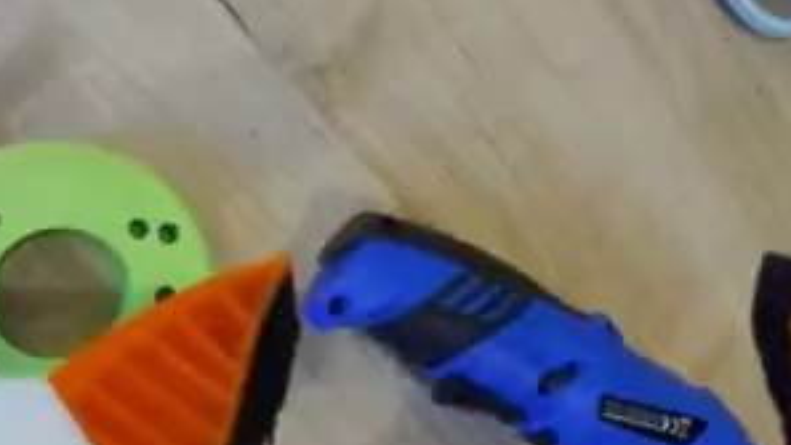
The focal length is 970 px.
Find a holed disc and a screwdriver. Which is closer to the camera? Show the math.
Holed disc: at (46, 267), depth ≈ 28.8 cm
Screwdriver: at (536, 369), depth ≈ 33.7 cm
Depths: 28.8 < 33.7
Closer: holed disc
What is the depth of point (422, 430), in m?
0.356
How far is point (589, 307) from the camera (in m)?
0.397
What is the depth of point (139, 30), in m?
0.310
